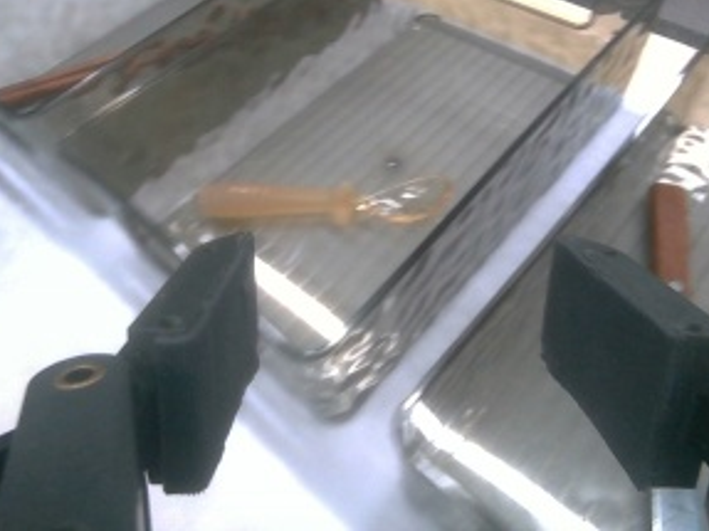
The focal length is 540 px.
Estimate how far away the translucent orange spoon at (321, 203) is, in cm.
28.6
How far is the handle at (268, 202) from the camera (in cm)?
28.4
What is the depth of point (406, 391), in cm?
23.0
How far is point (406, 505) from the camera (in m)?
0.20
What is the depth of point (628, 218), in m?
0.27
